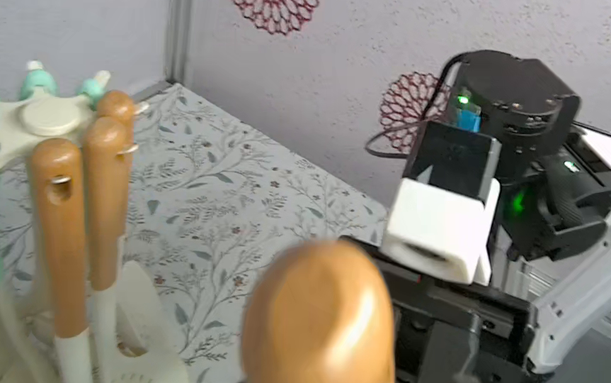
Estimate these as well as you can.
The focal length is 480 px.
Question: So how far away from us is the spot at pixel <263, 334> in this picture?
Answer: 80 millimeters, roughly.

Question: Tell me if the spot at pixel <101, 131> is farther away than the spot at pixel <120, 233>. (yes/no)
Answer: No

Question: How much distance separates the camera from the spot at pixel <254, 81>?
Answer: Around 988 millimeters.

Question: whats closer to the camera the spot at pixel <97, 160> or the spot at pixel <352, 150>
Answer: the spot at pixel <97, 160>

Question: Would you say the spot at pixel <297, 4> lies more than 400 millimeters from where the camera is? (yes/no)
Answer: Yes

